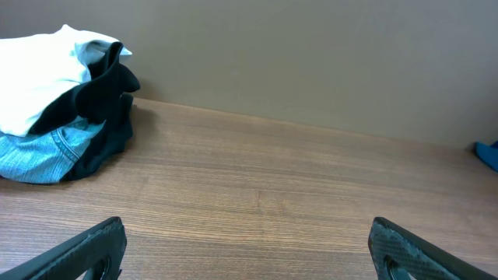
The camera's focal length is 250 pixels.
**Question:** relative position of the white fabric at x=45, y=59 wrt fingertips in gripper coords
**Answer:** left 0.266 metres / up 0.024 metres / forward 0.267 metres

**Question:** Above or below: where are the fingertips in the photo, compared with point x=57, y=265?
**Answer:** above

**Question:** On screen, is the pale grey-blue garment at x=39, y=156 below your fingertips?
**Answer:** no

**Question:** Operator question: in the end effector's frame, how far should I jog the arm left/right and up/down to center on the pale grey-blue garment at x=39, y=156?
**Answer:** left 0.250 metres / down 0.076 metres

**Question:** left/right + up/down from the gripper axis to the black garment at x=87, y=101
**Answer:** left 0.232 metres / down 0.035 metres

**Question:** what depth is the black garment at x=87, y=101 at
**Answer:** 0.358 metres

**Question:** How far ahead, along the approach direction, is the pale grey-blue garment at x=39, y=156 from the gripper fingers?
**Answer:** 0.188 metres

